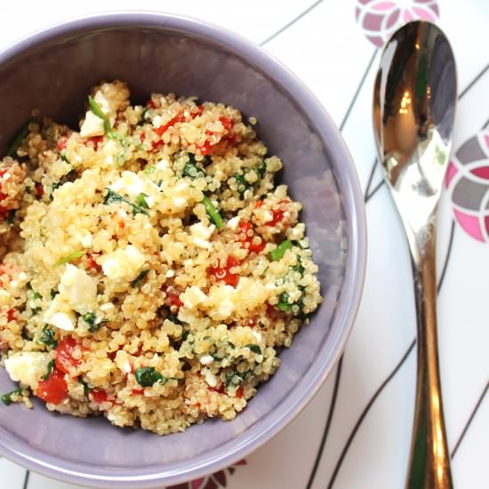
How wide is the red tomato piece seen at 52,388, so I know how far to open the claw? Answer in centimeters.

1.1

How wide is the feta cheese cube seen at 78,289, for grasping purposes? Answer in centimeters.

1.2

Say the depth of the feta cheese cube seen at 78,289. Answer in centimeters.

31.5

